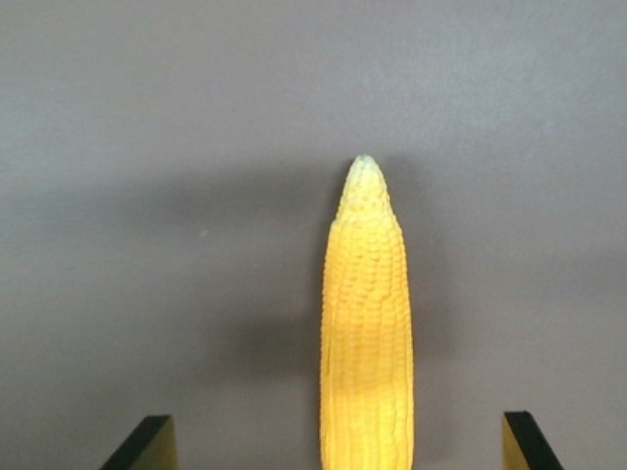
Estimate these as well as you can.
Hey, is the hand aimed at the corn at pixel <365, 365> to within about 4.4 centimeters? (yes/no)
Yes
